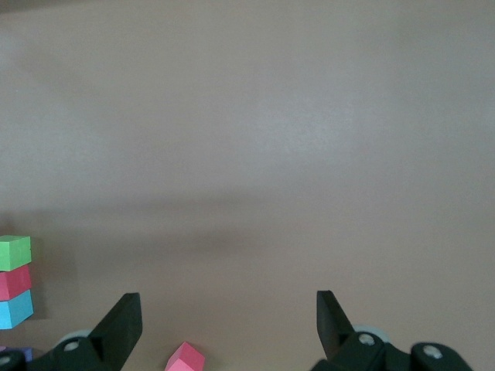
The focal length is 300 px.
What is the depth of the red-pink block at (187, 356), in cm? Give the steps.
Real size ≈ 7.1 cm
Endpoints: (171, 356), (203, 356)
Apparent size = 203 - 171 = 32 px
Depth = focal length * real size / apparent size = 300 * 7.1 / 32 = 66.6 cm
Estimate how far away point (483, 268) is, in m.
0.639
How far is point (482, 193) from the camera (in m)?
0.624
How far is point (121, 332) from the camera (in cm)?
12.6
